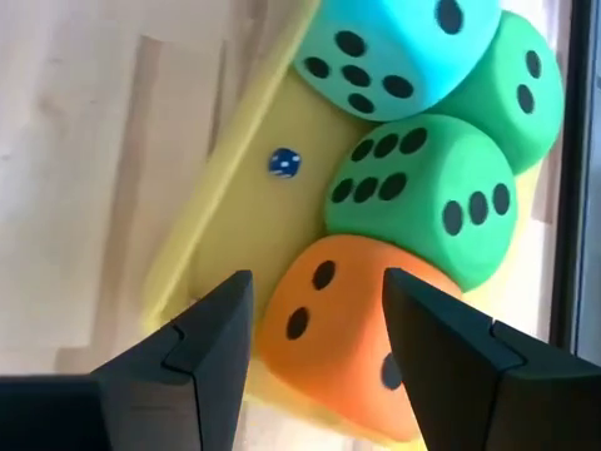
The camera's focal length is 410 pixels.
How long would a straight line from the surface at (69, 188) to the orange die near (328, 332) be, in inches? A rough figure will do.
5

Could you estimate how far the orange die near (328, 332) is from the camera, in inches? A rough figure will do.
7

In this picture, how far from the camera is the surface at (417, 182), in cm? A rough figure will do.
20

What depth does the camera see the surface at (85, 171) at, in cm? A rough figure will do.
19

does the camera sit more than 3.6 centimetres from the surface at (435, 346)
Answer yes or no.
yes

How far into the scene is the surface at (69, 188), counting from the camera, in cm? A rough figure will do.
18

